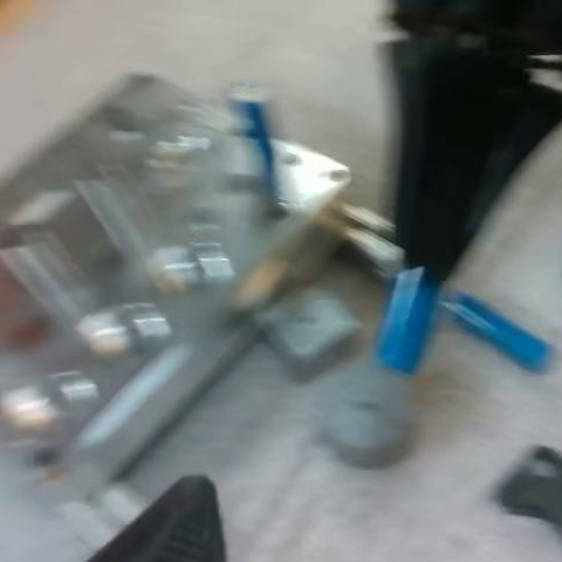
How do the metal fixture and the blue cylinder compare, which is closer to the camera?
blue cylinder
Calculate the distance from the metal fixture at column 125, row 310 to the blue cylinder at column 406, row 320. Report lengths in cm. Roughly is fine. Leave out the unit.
20
